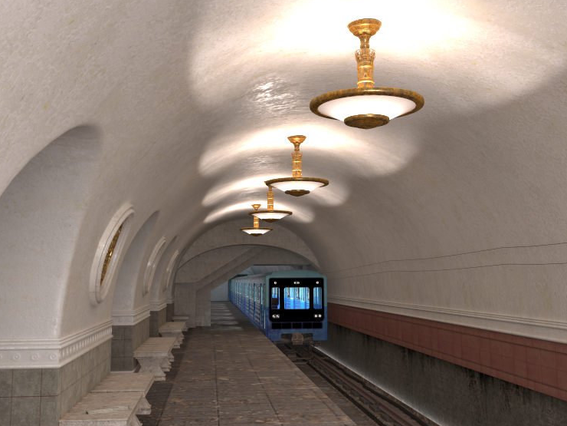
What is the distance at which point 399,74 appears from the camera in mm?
7346

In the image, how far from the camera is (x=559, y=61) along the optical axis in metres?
5.76

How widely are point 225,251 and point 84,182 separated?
20066 millimetres

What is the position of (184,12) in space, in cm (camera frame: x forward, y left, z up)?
(444, 66, 132)

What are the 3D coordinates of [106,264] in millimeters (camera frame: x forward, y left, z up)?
(8045, 2097, -605)

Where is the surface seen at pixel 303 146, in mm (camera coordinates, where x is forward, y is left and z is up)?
(11635, -348, 1133)

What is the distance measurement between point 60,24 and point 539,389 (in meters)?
7.79

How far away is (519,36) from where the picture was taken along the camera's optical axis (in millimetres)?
5709

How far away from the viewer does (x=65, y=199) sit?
5900mm

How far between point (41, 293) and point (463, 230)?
6.71m

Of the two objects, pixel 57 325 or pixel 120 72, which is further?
pixel 57 325

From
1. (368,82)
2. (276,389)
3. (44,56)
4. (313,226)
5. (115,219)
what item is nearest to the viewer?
(44,56)

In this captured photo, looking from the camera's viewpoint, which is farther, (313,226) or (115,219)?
(313,226)

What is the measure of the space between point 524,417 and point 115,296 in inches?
273

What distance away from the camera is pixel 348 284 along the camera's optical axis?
20.8 meters

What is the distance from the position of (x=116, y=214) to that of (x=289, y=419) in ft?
11.2

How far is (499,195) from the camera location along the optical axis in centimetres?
881

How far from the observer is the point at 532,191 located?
8018 mm

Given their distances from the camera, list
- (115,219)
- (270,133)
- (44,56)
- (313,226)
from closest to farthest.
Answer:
(44,56) < (115,219) < (270,133) < (313,226)

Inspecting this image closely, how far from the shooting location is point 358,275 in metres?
19.2

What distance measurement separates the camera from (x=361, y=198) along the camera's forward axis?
14.2 metres

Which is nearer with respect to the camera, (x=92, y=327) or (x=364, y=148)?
(x=92, y=327)

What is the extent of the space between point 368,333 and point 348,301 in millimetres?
2630
